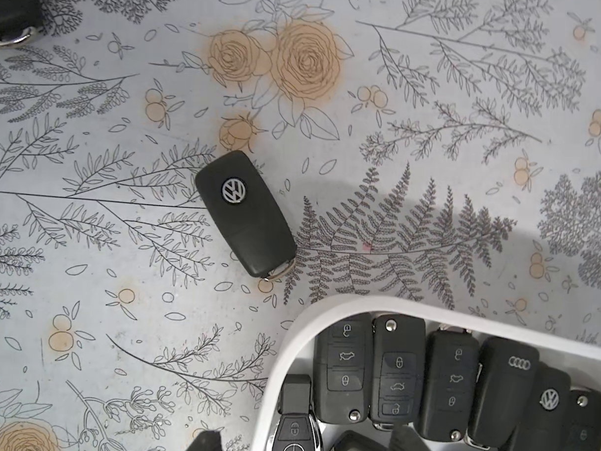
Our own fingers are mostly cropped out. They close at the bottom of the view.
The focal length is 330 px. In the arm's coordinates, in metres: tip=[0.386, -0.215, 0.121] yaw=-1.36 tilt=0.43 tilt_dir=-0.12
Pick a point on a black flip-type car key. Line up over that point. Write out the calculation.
Black flip-type car key: at (241, 204)
Going straight down, the gripper lands at: (285, 374)
Offset right in the image ≈ -0.018 m
Offset up in the image ≈ 0.070 m
Image right, in the arm's axes = (cos(yaw), sin(yaw)) = (cos(-1.36), sin(-1.36)) = (0.209, -0.978)
Image up, in the arm's axes = (-sin(yaw), cos(yaw)) = (0.978, 0.209)
Move = offset right · image right + offset up · image up = -0.018 · (0.209, -0.978) + 0.070 · (0.978, 0.209) = (0.065, 0.032) m
Goal = tip + move = (0.386, -0.215) + (0.065, 0.032) = (0.451, -0.183) m
Length of the move = √(0.065² + 0.032²) = 0.072 m
Lined up before moving (within 0.02 m)? 0.072 ≥ 0.02, so no
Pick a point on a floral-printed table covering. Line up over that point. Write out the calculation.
Floral-printed table covering: at (501, 122)
Going straight down, the gripper lands at: (285, 374)
Offset right in the image ≈ 0.147 m
Offset up in the image ≈ 0.121 m
Image right, in the arm's axes = (cos(yaw), sin(yaw)) = (cos(-1.36), sin(-1.36)) = (0.209, -0.978)
Image up, in the arm's axes = (-sin(yaw), cos(yaw)) = (0.978, 0.209)
Move = offset right · image right + offset up · image up = 0.147 · (0.209, -0.978) + 0.121 · (0.978, 0.209) = (0.149, -0.118) m
Goal = tip + move = (0.386, -0.215) + (0.149, -0.118) = (0.535, -0.333) m
Length of the move = √(0.149² + (-0.118)²) = 0.190 m
Lined up before moving (within 0.02 m)? 0.190 ≥ 0.02, so no
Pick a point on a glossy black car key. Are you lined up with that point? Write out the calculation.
Glossy black car key: at (528, 450)
Going straight down, the gripper lands at: (285, 374)
Offset right in the image ≈ 0.161 m
Offset up in the image ≈ -0.075 m
Image right, in the arm's axes = (cos(yaw), sin(yaw)) = (cos(-1.36), sin(-1.36)) = (0.209, -0.978)
Image up, in the arm's axes = (-sin(yaw), cos(yaw)) = (0.978, 0.209)
Move = offset right · image right + offset up · image up = 0.161 · (0.209, -0.978) + (-0.075) · (0.978, 0.209) = (-0.040, -0.173) m
Goal = tip + move = (0.386, -0.215) + (-0.040, -0.173) = (0.346, -0.388) m
Length of the move = √((-0.040)² + (-0.173)²) = 0.178 m
Lined up (within 0.02 m)? 0.178 ≥ 0.02, so no
